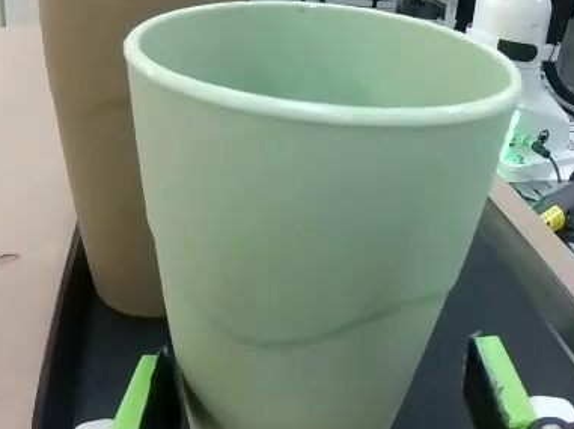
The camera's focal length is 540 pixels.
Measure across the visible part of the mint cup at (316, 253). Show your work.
Actual span ≈ 7.0 cm
Opposite edges: (159, 276), (473, 232)
Span in the image = √((473 − 159)² + (276 − 232)²) = 317 px
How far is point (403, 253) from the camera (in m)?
0.100
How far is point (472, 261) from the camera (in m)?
0.313
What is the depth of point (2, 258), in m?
0.278
